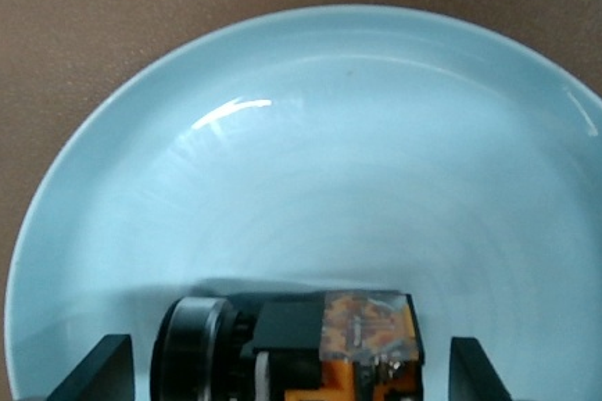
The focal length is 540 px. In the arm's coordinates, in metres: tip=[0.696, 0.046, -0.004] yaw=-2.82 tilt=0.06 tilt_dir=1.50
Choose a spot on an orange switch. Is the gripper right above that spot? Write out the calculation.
Orange switch: pixel (318, 380)
Spot straight below the gripper: (291, 366)
Offset right in the image ≈ 0.009 m
Offset up in the image ≈ 0.016 m (measured in the arm's xy plane; from this camera angle, the point appears below the landing spot)
Image right, in the arm's axes = (cos(yaw), sin(yaw)) = (cos(-2.82), sin(-2.82)) = (-0.949, -0.316)
Image up, in the arm's axes = (-sin(yaw), cos(yaw)) = (0.316, -0.949)
Move = offset right * image right + offset up * image up = 0.009 * (-0.949, -0.316) + 0.016 * (0.316, -0.949) = (-0.003, -0.018) m
Target = tip + move = (0.696, 0.046) + (-0.003, -0.018) = (0.693, 0.028) m
Distance to move = sqrt((-0.003)^2 + (-0.018)^2) = 0.018 m
Lined up (within 0.02 m)? 0.018 < 0.02, so yes
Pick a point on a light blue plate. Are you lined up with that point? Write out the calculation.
Light blue plate: pixel (348, 131)
Spot straight below the gripper: (291, 366)
Offset right in the image ≈ 0.018 m
Offset up in the image ≈ 0.073 m
Image right, in the arm's axes = (cos(yaw), sin(yaw)) = (cos(-2.82), sin(-2.82)) = (-0.949, -0.316)
Image up, in the arm's axes = (-sin(yaw), cos(yaw)) = (0.316, -0.949)
Move = offset right * image right + offset up * image up = 0.018 * (-0.949, -0.316) + 0.073 * (0.316, -0.949) = (0.006, -0.075) m
Target = tip + move = (0.696, 0.046) + (0.006, -0.075) = (0.702, -0.029) m
Distance to move = sqrt(0.006^2 + (-0.075)^2) = 0.075 m
Lined up (within 0.02 m)? 0.075 >= 0.02, so no
